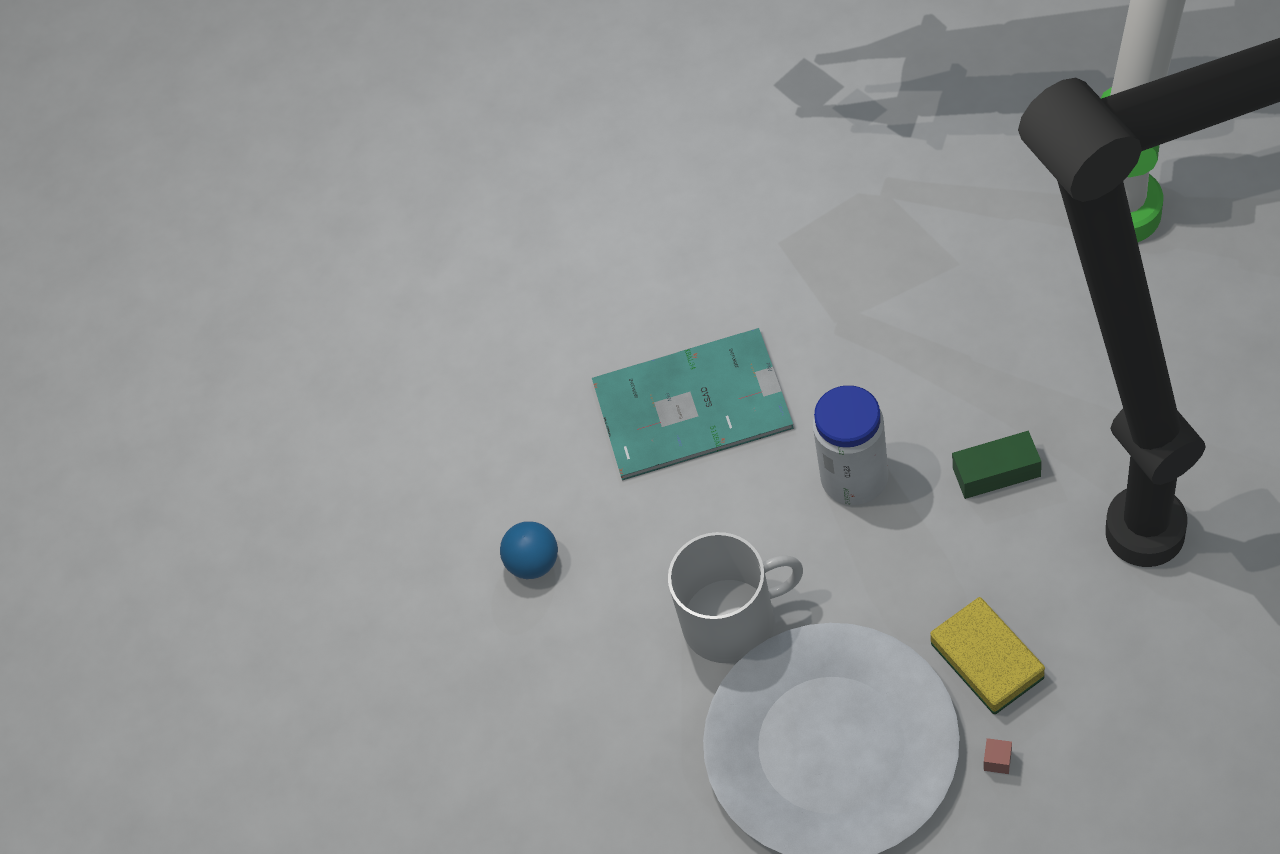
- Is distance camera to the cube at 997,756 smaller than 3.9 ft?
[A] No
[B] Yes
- A
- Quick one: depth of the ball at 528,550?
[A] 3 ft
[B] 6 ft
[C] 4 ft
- B
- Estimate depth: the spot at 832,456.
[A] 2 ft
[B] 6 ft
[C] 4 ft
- B
